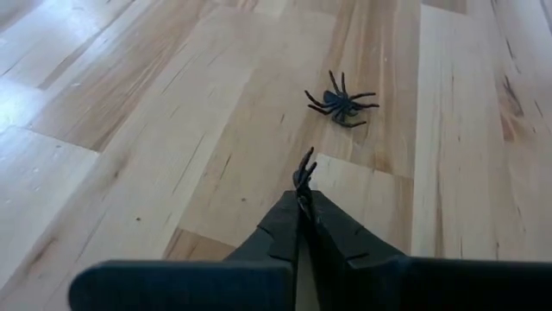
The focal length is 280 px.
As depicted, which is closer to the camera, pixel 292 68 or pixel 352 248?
pixel 352 248

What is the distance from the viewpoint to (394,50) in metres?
0.165

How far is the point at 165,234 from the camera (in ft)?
0.339

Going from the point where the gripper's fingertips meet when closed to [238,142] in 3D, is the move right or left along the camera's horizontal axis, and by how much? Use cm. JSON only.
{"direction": "left", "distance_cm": 2.8}

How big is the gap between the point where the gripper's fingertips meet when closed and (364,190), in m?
0.029

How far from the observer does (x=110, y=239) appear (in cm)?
10.1

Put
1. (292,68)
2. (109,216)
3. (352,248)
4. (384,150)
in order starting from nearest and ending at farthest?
1. (352,248)
2. (109,216)
3. (384,150)
4. (292,68)

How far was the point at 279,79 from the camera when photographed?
14.6cm

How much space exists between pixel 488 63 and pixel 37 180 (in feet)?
0.781

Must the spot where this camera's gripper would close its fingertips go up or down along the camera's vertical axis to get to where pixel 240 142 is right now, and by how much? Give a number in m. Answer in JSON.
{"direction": "up", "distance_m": 0.026}

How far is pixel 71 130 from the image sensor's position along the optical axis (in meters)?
0.121

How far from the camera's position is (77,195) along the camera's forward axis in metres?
0.107

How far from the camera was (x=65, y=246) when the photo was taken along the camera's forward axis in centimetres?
9.8

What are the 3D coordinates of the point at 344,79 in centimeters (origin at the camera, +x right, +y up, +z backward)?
(3.6, 4.2, -14.9)

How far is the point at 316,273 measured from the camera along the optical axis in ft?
0.278

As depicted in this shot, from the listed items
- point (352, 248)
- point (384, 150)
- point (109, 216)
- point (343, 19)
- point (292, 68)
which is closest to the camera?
point (352, 248)

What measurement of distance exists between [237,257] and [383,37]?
16.2 centimetres

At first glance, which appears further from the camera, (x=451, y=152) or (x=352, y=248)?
(x=451, y=152)

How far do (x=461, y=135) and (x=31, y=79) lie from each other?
8.31 inches

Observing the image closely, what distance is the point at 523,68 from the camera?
0.166 m

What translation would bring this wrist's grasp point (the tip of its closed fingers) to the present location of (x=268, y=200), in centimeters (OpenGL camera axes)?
(-1.4, 0.2, -0.3)

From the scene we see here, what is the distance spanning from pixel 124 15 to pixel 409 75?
0.546 ft

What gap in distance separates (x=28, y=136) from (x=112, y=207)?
53mm

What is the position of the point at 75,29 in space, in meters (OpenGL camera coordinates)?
(-0.111, 0.070, -0.152)

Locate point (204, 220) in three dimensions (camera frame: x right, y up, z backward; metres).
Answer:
(-0.028, -0.024, -0.107)

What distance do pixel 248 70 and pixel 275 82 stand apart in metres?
0.016

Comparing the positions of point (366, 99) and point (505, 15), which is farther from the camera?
point (505, 15)
